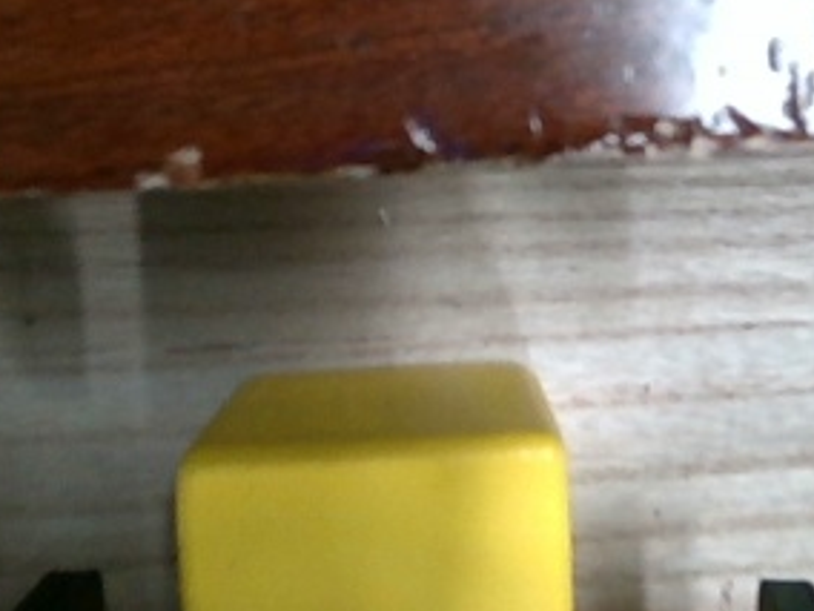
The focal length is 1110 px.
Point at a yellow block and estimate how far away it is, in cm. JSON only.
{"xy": [371, 514], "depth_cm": 13.8}
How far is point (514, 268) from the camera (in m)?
0.187
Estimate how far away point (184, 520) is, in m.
0.137
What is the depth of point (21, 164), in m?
0.096
